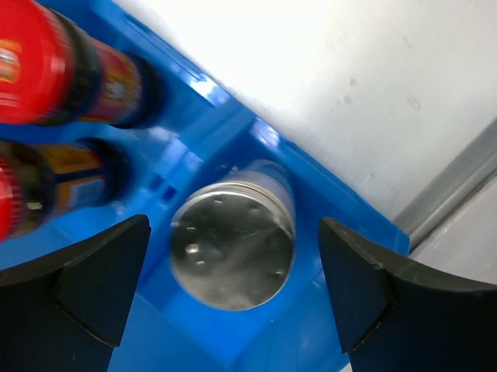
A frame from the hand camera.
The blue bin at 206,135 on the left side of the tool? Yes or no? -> yes
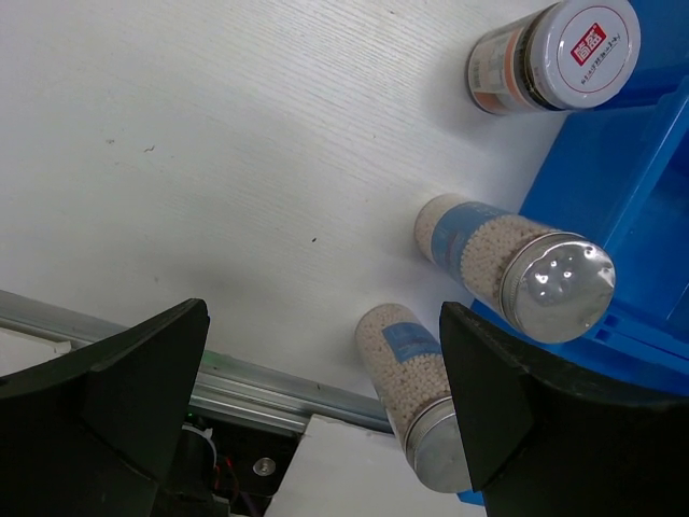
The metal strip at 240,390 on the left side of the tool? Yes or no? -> yes
